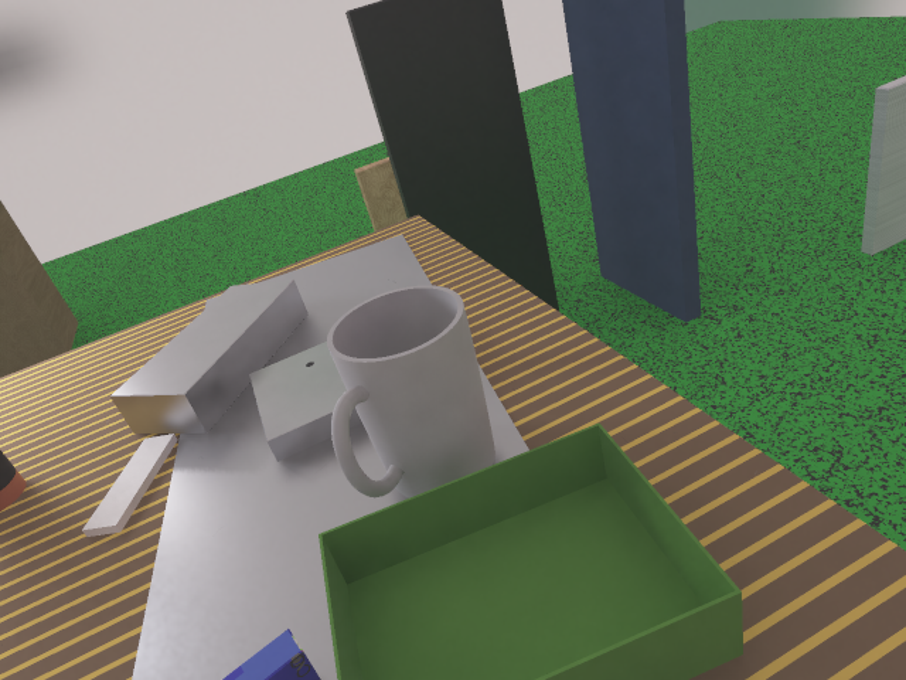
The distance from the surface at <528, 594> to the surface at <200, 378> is 34 cm.
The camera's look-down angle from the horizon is 30 deg.
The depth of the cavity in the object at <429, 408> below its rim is 11 cm.
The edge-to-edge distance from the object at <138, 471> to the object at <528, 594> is 20 cm.
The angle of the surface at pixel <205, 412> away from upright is 0 deg.
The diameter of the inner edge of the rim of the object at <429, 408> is 8 cm.
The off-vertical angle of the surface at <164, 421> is 0 deg.
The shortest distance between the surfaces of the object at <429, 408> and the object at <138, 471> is 20 cm.
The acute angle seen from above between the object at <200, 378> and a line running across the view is 74 deg.
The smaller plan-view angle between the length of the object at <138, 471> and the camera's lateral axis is 87 deg.
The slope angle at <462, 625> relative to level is 0 deg.
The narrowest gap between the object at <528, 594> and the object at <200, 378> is 23 cm.
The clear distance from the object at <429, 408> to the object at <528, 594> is 2 cm.
